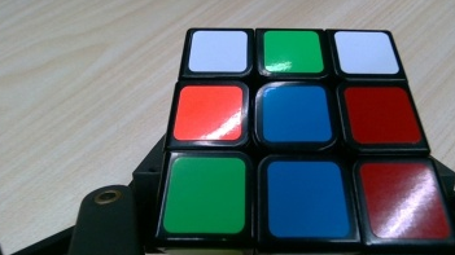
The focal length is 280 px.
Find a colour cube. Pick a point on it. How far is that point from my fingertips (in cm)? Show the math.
Where the fingertips would meet: at (279, 148), depth ≈ 11.4 cm
Colour cube: at (302, 185), depth ≈ 6.2 cm
Forward = object depth - fingertip depth = 6.2 - 11.4 = -5.2 cm
Right of the fingertips ≈ 0.1 cm
Down from the fingertips ≈ 0.5 cm
Straight-line distance = √(forward² + right² + down²) = √((-5.2)² + 0.1² + 0.5²) = 5.2 cm
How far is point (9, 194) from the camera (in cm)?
11.4
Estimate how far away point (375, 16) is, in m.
0.163
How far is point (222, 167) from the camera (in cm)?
6.4
